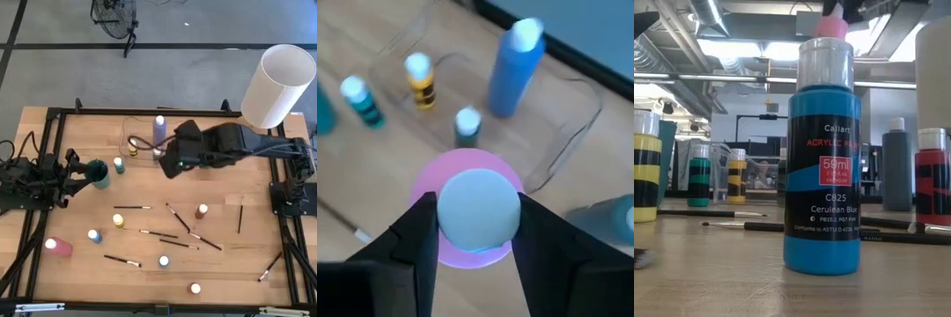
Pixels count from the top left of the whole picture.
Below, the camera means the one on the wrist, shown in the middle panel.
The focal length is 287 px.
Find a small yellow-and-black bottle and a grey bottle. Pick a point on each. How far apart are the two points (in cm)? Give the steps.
Small yellow-and-black bottle: pixel (421, 81), depth ~ 37.1 cm
Grey bottle: pixel (628, 223), depth ~ 25.8 cm
Offset in the image plane ~ 25.4 cm
Depth offset = 37.1 - 25.8 = 11.3 cm
Total distance = sqrt(offset in the image plane**2 + depth offset**2) = sqrt(25.4**2 + 11.3**2) = 27.8 cm
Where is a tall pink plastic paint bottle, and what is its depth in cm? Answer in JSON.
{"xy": [471, 221], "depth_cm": 8.7}
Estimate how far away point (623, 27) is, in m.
1.484
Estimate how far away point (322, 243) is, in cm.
39.3
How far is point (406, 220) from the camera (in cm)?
8.0
